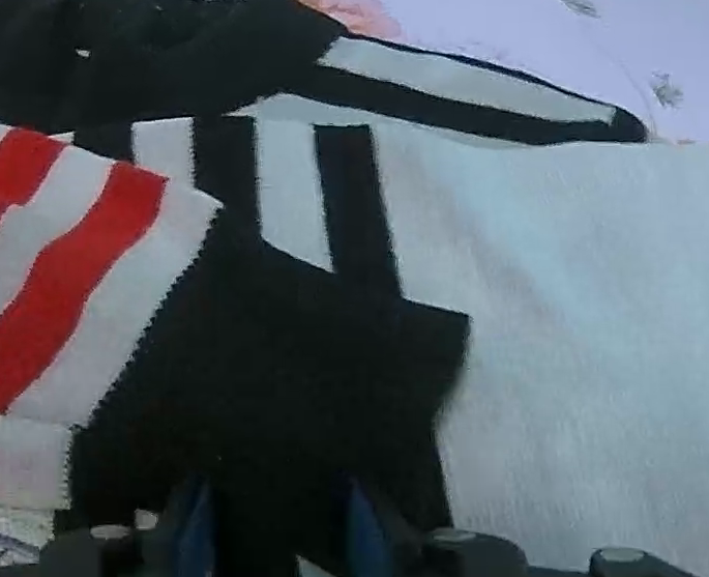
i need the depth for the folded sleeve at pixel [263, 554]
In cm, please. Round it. ~15 cm
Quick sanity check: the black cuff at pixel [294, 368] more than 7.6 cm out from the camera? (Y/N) Y
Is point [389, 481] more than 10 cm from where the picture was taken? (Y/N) Y
